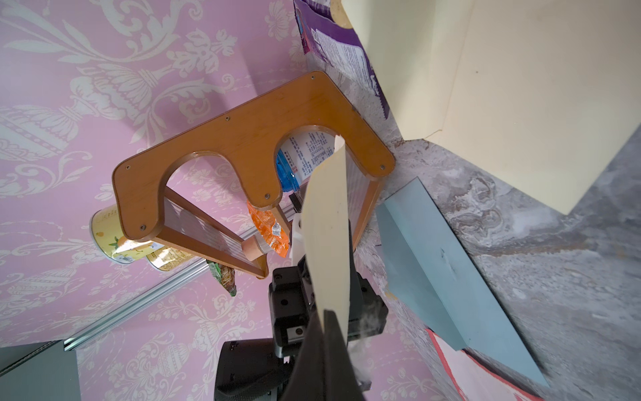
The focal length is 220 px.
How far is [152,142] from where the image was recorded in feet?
1.237

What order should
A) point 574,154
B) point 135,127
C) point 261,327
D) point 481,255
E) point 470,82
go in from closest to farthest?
point 574,154 → point 470,82 → point 481,255 → point 135,127 → point 261,327

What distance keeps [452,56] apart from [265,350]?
0.285 m

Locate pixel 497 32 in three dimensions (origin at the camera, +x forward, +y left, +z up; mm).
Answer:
(122, -96, 84)

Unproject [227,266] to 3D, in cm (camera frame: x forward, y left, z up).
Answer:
(46.3, 19.2, -13.4)

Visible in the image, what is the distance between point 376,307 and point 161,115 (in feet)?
1.305

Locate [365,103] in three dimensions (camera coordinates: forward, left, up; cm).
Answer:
(27.7, -5.5, 10.7)

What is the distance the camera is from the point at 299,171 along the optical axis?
33.4 cm

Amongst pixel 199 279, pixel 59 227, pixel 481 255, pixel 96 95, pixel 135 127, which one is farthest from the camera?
pixel 199 279

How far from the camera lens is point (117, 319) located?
2.472ft

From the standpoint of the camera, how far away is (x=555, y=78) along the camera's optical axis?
110mm

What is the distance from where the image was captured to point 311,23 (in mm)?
216

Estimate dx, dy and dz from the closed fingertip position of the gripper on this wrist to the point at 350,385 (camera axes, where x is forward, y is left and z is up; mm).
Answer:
(-40, -7, 8)

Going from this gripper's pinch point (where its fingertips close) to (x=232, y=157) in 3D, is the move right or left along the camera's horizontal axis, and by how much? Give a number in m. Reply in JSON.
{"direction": "left", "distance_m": 0.111}

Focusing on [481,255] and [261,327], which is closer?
[481,255]

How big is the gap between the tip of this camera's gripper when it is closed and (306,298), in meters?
0.108

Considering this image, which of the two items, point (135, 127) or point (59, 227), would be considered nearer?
point (135, 127)

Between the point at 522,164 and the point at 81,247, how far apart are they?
72.0 cm

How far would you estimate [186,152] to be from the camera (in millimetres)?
286

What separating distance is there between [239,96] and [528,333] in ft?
1.591

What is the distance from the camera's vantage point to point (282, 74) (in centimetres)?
41.5

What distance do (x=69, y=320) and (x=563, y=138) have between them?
1077 millimetres

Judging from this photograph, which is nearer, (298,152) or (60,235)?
(298,152)

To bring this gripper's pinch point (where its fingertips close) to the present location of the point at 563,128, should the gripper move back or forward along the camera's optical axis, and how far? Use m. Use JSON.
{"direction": "forward", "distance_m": 0.022}

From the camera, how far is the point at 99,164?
1.179ft

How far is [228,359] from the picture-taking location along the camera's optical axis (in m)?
0.218

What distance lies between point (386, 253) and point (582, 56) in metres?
0.280
